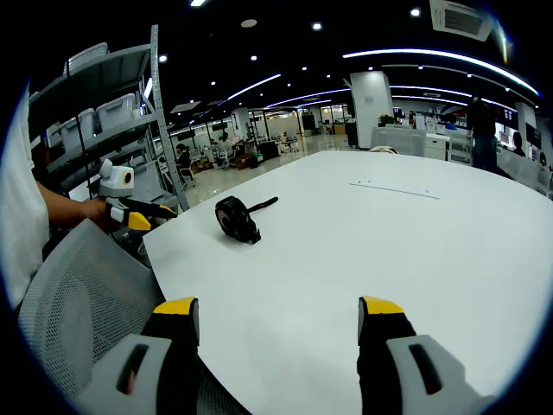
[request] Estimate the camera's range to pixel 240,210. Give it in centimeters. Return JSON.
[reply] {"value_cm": 35}
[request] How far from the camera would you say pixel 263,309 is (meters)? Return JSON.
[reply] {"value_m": 0.22}
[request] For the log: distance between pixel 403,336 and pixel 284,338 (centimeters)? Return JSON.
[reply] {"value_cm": 14}
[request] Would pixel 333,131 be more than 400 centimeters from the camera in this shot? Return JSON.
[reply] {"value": true}
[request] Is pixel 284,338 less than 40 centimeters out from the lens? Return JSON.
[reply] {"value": true}
